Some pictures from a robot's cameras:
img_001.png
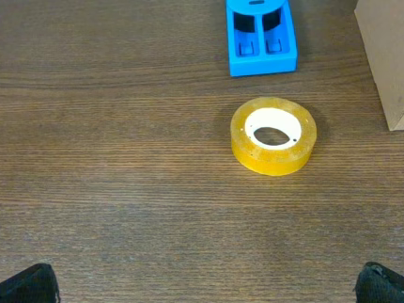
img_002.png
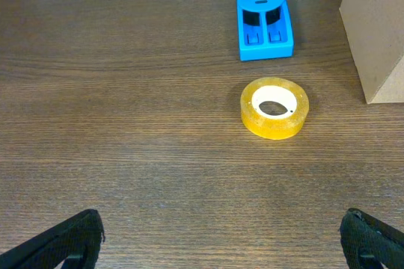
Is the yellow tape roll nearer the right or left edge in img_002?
right
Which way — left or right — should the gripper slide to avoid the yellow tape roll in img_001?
left
